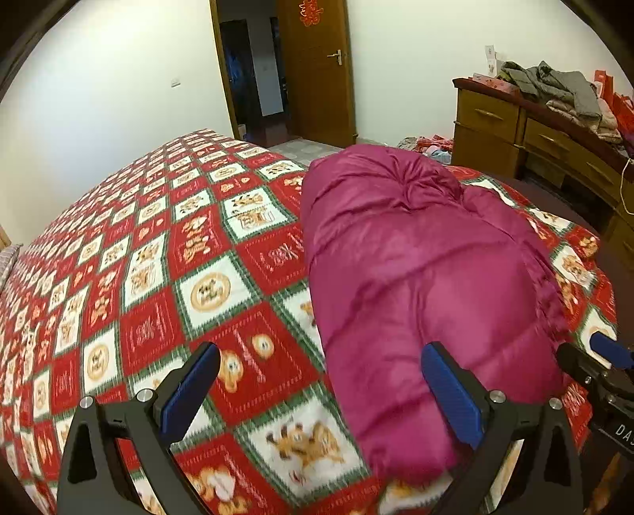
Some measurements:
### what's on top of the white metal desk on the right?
desk is brown wood, not white metal; clothes are piled on it

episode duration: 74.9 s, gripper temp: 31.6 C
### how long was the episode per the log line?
The episode lasted 74.9 s.

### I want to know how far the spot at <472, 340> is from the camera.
98 mm.

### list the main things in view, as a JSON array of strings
["bed", "patterned bedspread", "puffy quilted item", "door", "wooden desk with drawers", "pile of clothes", "gripper jaws"]

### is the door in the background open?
Yes, the door is open.

